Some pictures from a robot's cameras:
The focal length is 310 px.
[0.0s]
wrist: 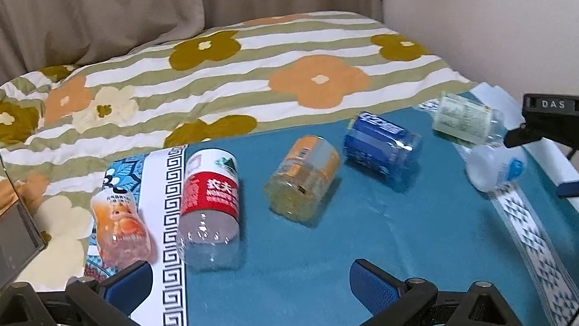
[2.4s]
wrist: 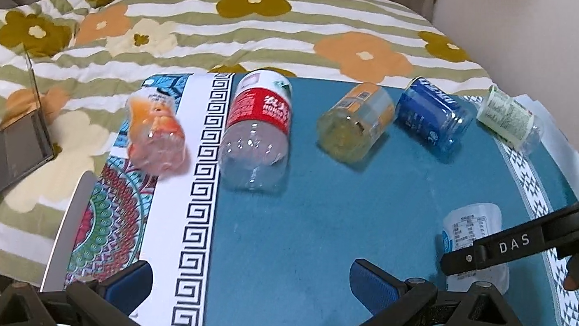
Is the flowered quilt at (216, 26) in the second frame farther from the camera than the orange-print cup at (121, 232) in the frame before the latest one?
yes
